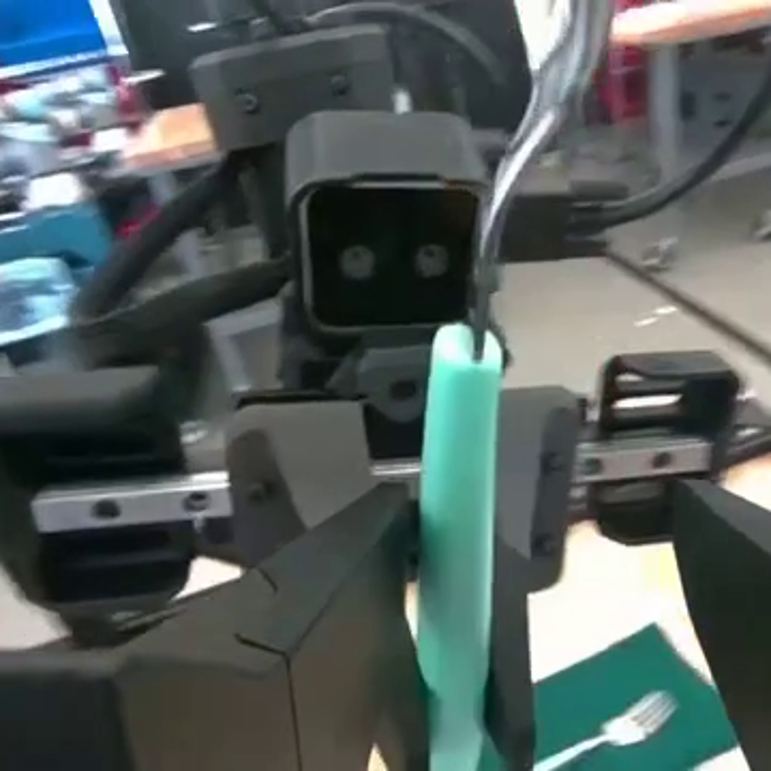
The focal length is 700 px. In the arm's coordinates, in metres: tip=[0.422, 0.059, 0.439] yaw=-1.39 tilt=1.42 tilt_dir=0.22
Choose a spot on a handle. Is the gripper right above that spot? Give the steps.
Handle: at (461, 534)
Where the gripper would land: (541, 508)
Error right in the image ≈ -0.012 m
Error up in the image ≈ -0.008 m
Image right, in the arm's axes = (cos(yaw), sin(yaw)) = (cos(-1.39), sin(-1.39)) = (0.180, -0.984)
Image up, in the arm's axes = (-sin(yaw), cos(yaw)) = (0.984, 0.180)
Move = error right × image right + error up × image up = -0.012 × (0.180, -0.984) + (-0.008) × (0.984, 0.180) = (-0.010, 0.010) m
New position = tip + move = (0.422, 0.059) + (-0.010, 0.010) = (0.412, 0.069) m
Length of the move = √((-0.010)² + 0.010²) = 0.014 m
Lined up (within 0.02 m)? 0.014 < 0.02, so yes
